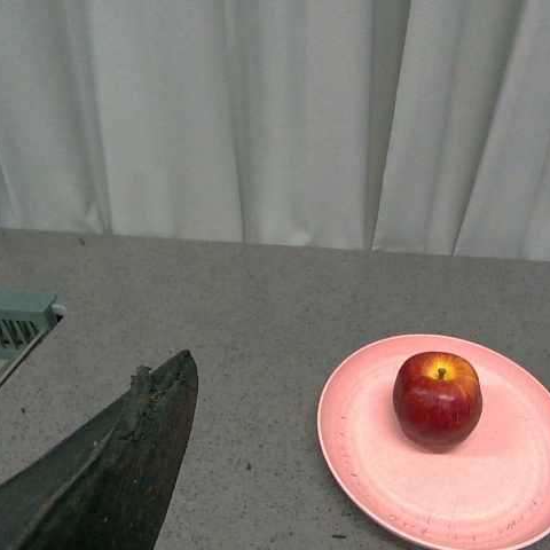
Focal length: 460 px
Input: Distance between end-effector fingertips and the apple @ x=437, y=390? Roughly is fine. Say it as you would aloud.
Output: twenty-eight centimetres
